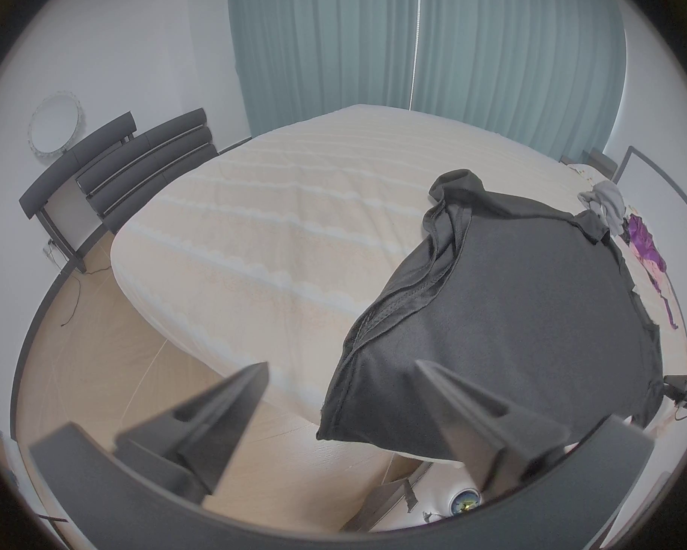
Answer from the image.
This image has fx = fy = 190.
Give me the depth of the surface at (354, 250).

0.194 m.

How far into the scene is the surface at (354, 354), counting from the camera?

0.128 m.

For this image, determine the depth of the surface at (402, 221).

0.226 m.

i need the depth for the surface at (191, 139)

1.174 m.

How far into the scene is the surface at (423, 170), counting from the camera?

0.316 m.

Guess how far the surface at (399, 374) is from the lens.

0.123 m.

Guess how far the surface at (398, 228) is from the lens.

0.217 m.

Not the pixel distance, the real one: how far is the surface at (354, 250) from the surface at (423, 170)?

0.247 m.

